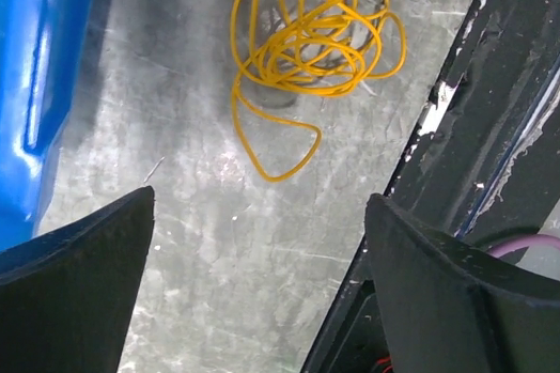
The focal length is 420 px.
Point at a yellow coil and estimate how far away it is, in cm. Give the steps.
Pixel: (275, 64)
Edges: (240, 71), (405, 57)
Size in pixels = √((405 − 240)² + (71 − 57)²) = 166 px
True size ≈ 8.1 cm
Depth = focal length × true size ÷ size in pixels = 420 × 8.1 ÷ 166 = 20.5 cm
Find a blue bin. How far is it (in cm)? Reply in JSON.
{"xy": [21, 16], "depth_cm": 11.4}
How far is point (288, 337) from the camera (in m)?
0.279
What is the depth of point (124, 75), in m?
0.182
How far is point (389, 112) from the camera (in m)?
0.217
